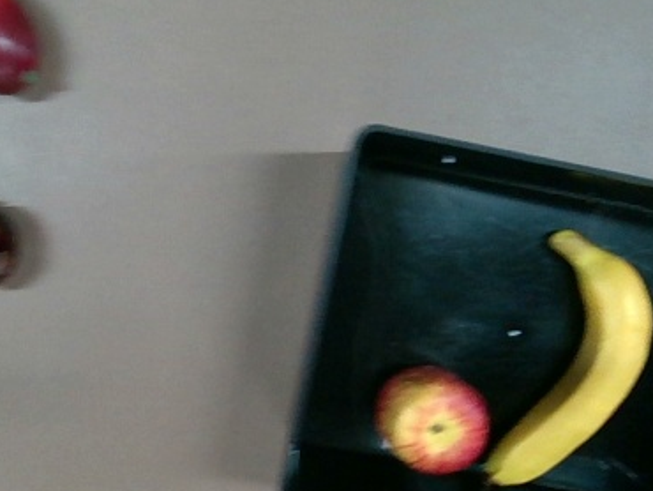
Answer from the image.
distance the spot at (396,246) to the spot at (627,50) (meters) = 0.208
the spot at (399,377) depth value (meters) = 0.490
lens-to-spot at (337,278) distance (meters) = 0.512
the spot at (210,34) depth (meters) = 0.488
